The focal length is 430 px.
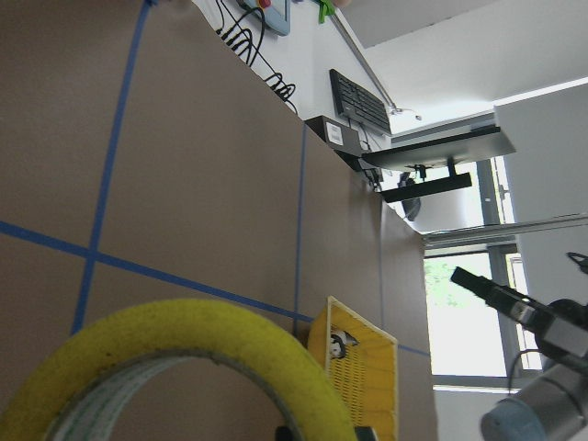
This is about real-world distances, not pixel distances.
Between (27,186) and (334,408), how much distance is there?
41.0 cm

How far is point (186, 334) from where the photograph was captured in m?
0.126

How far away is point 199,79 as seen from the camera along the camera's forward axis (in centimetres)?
65.2

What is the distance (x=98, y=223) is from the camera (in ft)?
1.546

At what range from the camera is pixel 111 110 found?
1.649 ft

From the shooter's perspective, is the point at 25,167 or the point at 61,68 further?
the point at 61,68

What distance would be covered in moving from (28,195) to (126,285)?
5.76 inches

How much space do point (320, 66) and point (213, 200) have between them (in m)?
0.646

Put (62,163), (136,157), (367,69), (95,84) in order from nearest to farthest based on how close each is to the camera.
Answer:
1. (62,163)
2. (95,84)
3. (136,157)
4. (367,69)

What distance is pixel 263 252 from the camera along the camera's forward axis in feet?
2.438

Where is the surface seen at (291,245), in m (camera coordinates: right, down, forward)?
(-0.005, 0.046, 0.839)

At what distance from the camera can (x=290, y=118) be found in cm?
89.0

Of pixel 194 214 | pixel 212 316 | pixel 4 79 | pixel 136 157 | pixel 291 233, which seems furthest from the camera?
pixel 291 233

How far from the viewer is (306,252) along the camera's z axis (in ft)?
2.911

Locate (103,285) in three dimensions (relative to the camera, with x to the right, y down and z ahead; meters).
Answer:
(-0.210, 0.070, 0.471)

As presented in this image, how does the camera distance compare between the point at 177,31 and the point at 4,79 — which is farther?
the point at 177,31

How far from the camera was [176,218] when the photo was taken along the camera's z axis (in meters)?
0.574

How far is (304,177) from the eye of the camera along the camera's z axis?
915 millimetres

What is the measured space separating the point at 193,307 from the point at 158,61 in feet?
1.761

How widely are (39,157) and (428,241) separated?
134.7 centimetres

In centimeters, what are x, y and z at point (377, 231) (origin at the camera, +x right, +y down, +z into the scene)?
(24.6, 2.6, 126.3)

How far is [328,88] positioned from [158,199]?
2.449 feet

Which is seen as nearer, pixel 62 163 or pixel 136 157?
pixel 62 163
